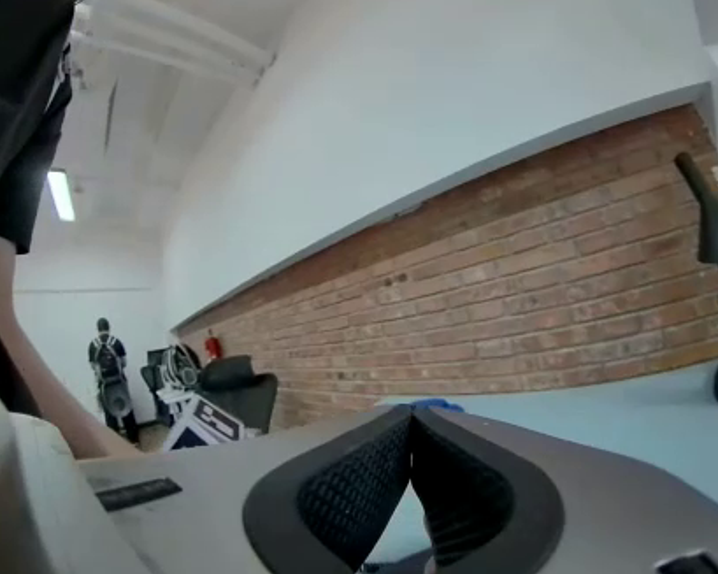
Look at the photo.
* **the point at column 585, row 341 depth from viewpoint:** 54.6 centimeters.
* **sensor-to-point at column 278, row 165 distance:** 125.5 centimeters.
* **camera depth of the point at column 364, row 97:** 85.9 centimeters.
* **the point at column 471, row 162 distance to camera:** 61.6 centimeters.
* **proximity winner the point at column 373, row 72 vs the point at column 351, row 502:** The point at column 351, row 502.
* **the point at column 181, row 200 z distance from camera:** 269.3 centimeters.
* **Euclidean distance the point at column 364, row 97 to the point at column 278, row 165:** 58.1 centimeters.
